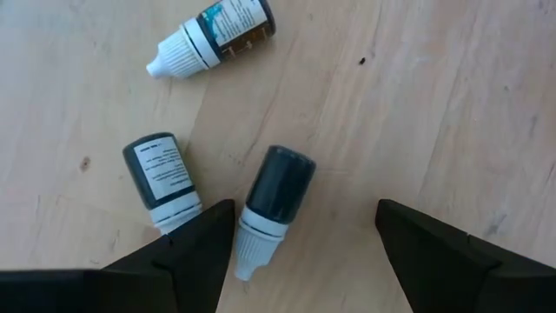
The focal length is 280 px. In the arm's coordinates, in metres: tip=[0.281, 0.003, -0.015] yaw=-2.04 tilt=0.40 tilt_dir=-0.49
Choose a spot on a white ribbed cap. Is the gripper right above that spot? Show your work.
White ribbed cap: at (261, 233)
Where the gripper would land: (306, 208)
Gap right in the picture ≈ -0.016 m
Gap up in the picture ≈ -0.007 m
Picture right, in the arm's axes = (cos(yaw), sin(yaw)) = (cos(-2.04), sin(-2.04)) = (-0.452, -0.892)
Picture up, in the arm's axes = (-sin(yaw), cos(yaw)) = (0.892, -0.452)
Move = gap right * picture right + gap up * picture up = -0.016 * (-0.452, -0.892) + (-0.007) * (0.892, -0.452) = (0.001, 0.017) m
New position = tip + move = (0.281, 0.003) + (0.001, 0.017) = (0.282, 0.020) m
Distance to move = sqrt(0.001^2 + 0.017^2) = 0.017 m
Lined up (within 0.02 m)? 0.017 < 0.02, so yes
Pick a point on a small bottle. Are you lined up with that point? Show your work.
Small bottle: at (234, 24)
Where the gripper would land: (306, 208)
Gap right in the picture ≈ -0.025 m
Gap up in the picture ≈ 0.064 m
Picture right, in the arm's axes = (cos(yaw), sin(yaw)) = (cos(-2.04), sin(-2.04)) = (-0.452, -0.892)
Picture up, in the arm's axes = (-sin(yaw), cos(yaw)) = (0.892, -0.452)
Move = gap right * picture right + gap up * picture up = -0.025 * (-0.452, -0.892) + 0.064 * (0.892, -0.452) = (0.068, -0.007) m
New position = tip + move = (0.281, 0.003) + (0.068, -0.007) = (0.349, -0.004) m
Distance to move = sqrt(0.068^2 + (-0.007)^2) = 0.068 m
Lined up (within 0.02 m)? 0.068 >= 0.02, so no
